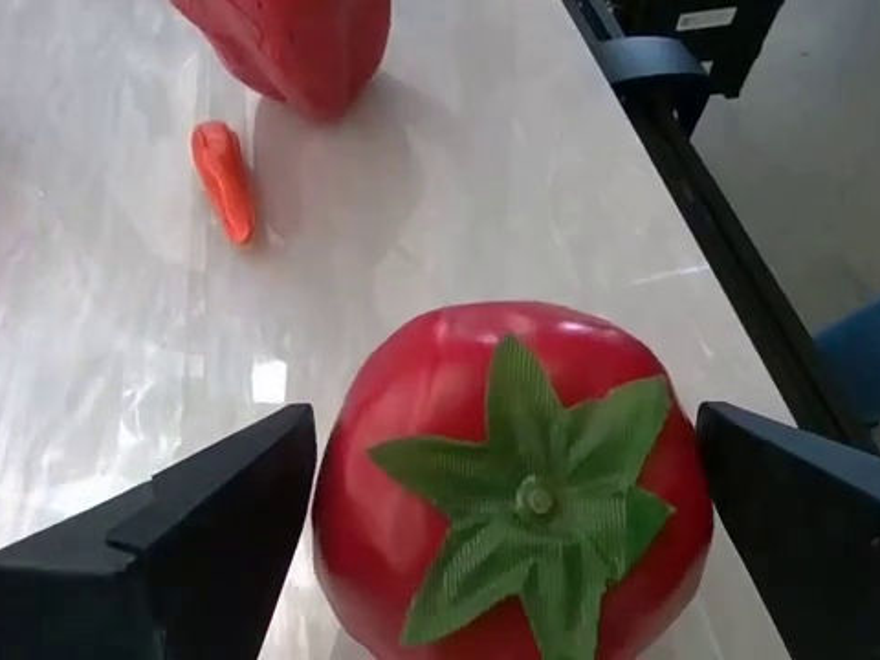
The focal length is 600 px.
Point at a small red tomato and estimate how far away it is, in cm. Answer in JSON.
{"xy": [439, 391], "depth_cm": 8.3}
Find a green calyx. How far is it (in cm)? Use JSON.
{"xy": [558, 521], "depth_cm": 7.7}
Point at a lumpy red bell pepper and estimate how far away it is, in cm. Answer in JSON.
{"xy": [301, 46], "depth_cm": 17.1}
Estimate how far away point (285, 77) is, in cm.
17.9
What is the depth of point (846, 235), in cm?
105.3
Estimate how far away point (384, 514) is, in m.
0.079
